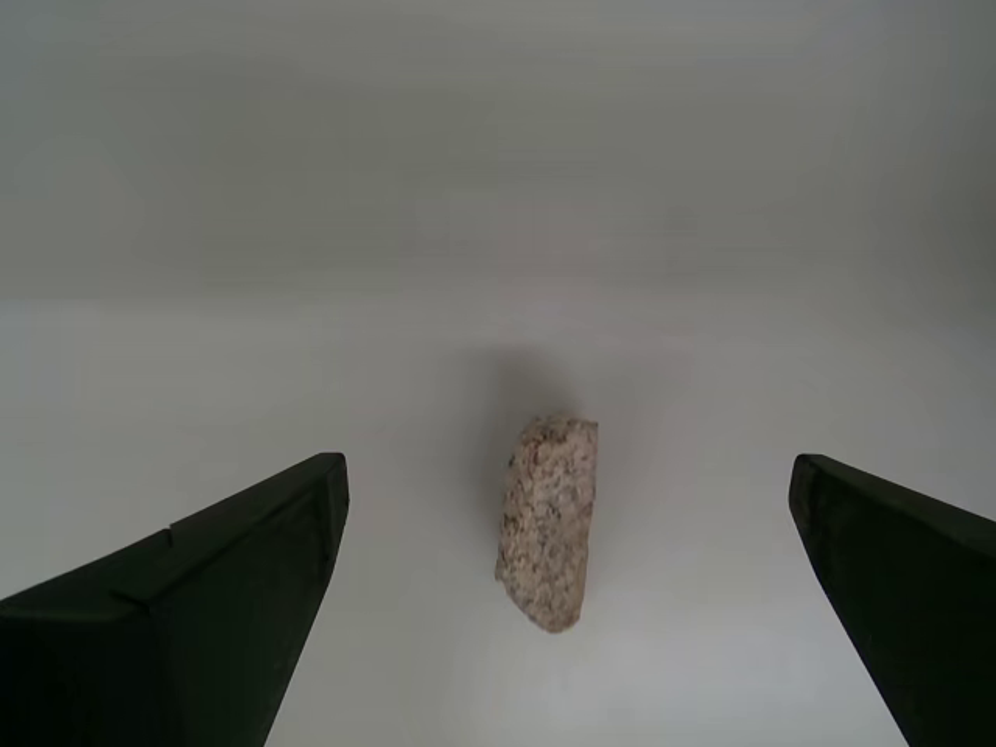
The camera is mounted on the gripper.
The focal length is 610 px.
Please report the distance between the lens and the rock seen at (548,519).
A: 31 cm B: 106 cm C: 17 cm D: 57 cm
C
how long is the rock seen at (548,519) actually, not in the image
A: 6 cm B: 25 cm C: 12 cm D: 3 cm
A
